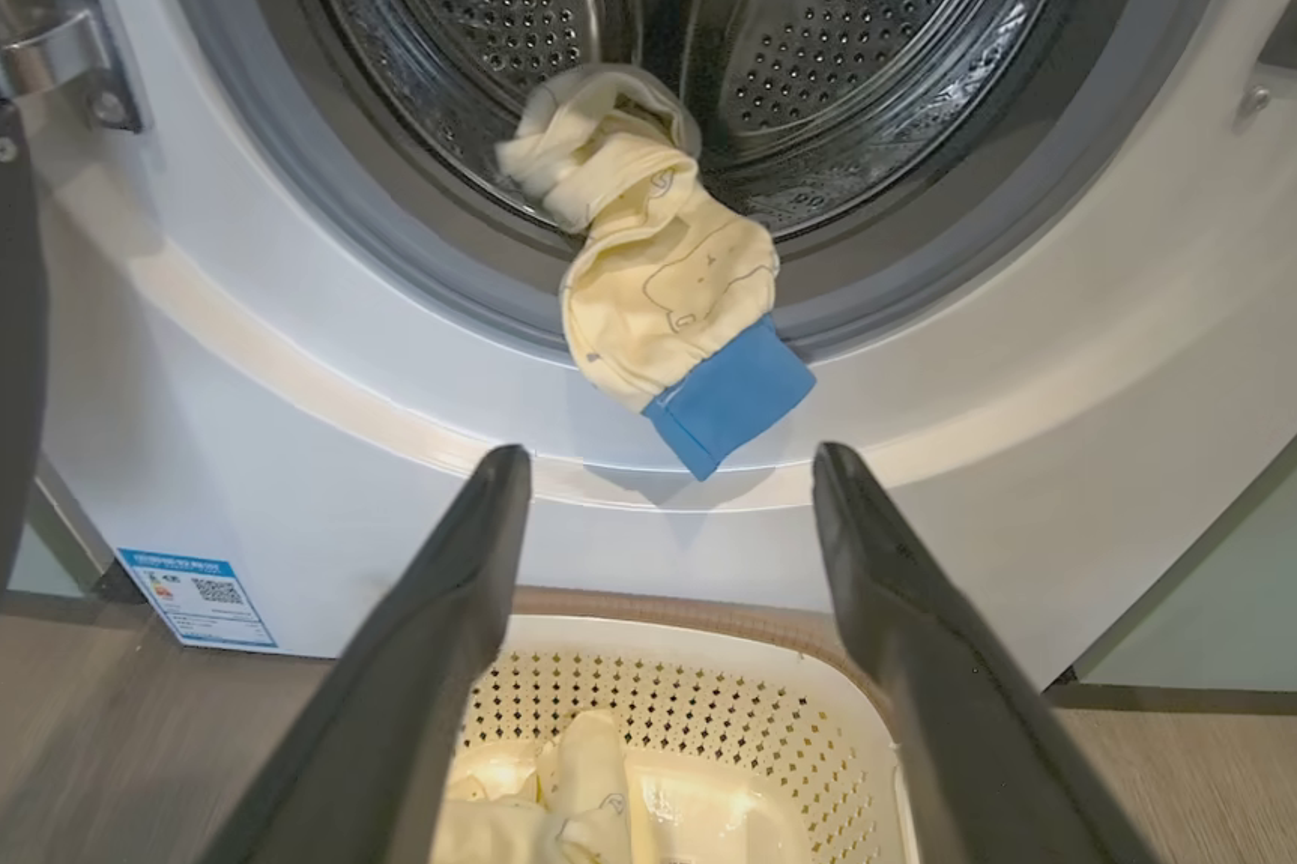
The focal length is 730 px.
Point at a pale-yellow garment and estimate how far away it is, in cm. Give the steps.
Position in the image: (659, 281)
Opposite edges: (532, 95), (764, 431)
Apparent size = √((764 - 532)² + (431 - 95)²) = 408 px
True size ≈ 19.1 cm
Distance from the camera = focal length · true size / apparent size = 730 · 19.1 / 408 = 34.2 cm
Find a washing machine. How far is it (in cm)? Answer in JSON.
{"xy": [319, 462], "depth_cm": 36.5}
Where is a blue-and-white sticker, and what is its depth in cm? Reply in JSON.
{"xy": [199, 598], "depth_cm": 46.8}
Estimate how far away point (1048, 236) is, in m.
0.287
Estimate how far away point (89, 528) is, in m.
0.420
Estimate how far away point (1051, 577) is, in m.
0.408
